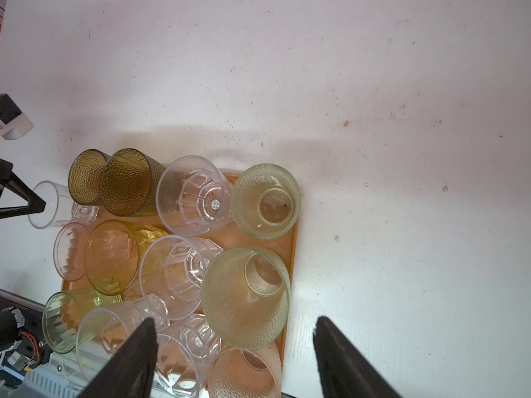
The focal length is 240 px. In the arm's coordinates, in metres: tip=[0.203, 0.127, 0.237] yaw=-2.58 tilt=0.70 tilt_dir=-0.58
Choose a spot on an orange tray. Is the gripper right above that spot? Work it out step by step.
Orange tray: pixel (279, 245)
Going straight down, the gripper lands at: (286, 265)
Offset right in the picture ≈ -0.008 m
Offset up in the picture ≈ 0.023 m
Picture right, in the arm's axes = (cos(yaw), sin(yaw)) = (cos(-2.58), sin(-2.58)) = (-0.846, -0.533)
Picture up, in the arm's axes = (-sin(yaw), cos(yaw)) = (0.533, -0.846)
Move = offset right × picture right + offset up × picture up = -0.008 × (-0.846, -0.533) + 0.023 × (0.533, -0.846) = (0.019, -0.015) m
New position = tip + move = (0.203, 0.127) + (0.019, -0.015) = (0.222, 0.112) m
Length of the move = √(0.019² + (-0.015)²) = 0.024 m
Lined up (within 0.02 m)? 0.024 ≥ 0.02, so no
